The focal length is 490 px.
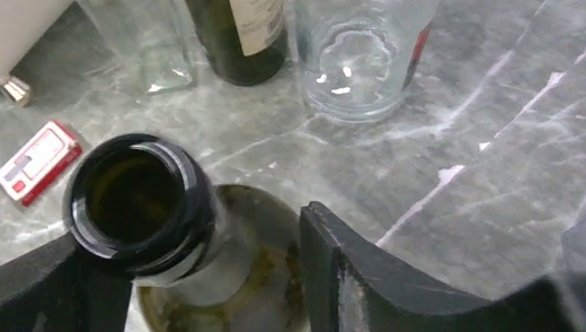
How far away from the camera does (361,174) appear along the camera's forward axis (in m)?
0.395

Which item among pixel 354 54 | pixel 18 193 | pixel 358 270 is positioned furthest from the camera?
pixel 18 193

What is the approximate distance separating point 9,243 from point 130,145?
35.5 centimetres

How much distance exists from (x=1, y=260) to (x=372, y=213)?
0.306 metres

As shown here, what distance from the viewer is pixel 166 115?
0.422 metres

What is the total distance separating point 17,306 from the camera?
0.222 ft

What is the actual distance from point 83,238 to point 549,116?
39.3 cm

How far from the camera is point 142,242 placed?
99 mm

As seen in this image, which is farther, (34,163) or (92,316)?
(34,163)

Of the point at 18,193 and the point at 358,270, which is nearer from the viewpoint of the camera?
the point at 358,270

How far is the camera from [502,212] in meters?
0.379

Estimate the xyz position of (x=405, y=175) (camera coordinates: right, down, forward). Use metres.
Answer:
(0.086, 0.007, 0.393)

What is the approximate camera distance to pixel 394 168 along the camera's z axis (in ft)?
1.296

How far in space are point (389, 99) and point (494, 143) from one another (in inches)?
3.57

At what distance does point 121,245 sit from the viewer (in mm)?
98

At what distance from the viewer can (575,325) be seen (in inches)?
1.44

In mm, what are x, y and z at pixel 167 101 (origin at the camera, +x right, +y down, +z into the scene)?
(-113, -58, 426)

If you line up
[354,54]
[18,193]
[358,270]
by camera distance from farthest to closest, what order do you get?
[18,193], [354,54], [358,270]

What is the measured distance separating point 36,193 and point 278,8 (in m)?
0.254

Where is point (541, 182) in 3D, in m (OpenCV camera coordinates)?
(0.184, 0.012, 0.385)

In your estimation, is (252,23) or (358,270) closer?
(358,270)

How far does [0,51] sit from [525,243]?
1.371ft

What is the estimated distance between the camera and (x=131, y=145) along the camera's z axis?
0.348 ft
